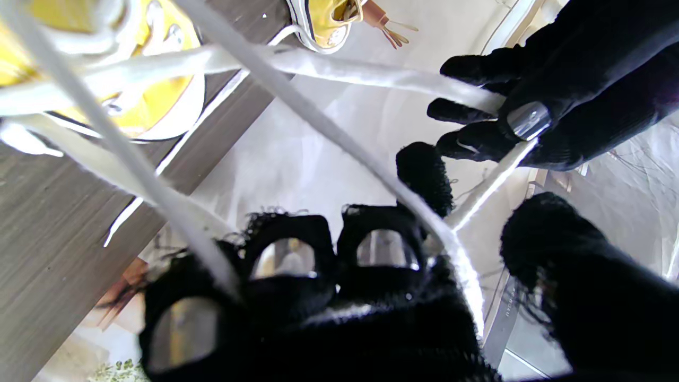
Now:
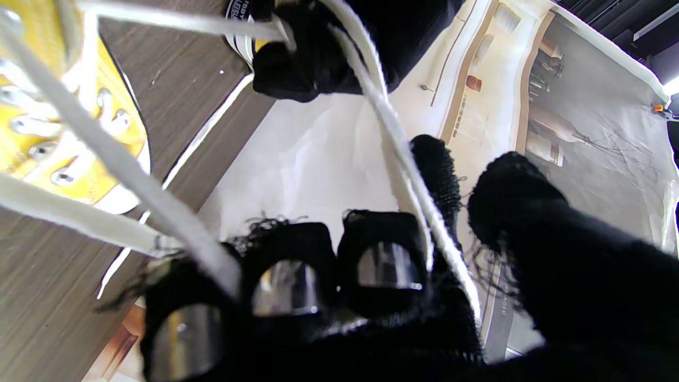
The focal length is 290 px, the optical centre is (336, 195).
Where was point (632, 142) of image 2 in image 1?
[657, 161]
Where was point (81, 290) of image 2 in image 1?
[88, 235]
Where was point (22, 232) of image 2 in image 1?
[35, 161]
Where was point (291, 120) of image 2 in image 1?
[320, 86]
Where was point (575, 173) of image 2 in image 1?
[598, 185]
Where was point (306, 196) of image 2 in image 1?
[324, 168]
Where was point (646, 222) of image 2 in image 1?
[658, 244]
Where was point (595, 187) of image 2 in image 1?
[615, 201]
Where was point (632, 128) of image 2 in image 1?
[659, 147]
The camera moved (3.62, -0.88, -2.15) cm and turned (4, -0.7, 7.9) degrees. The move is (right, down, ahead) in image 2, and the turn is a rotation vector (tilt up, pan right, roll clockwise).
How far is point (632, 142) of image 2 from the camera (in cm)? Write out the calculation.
Same point in image 1: (657, 161)
Lens distortion: too large to triangulate
Estimated depth: about 70.5 cm
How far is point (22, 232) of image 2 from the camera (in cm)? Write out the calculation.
Same point in image 1: (35, 161)
Lens distortion: too large to triangulate
Estimated depth: about 18.5 cm
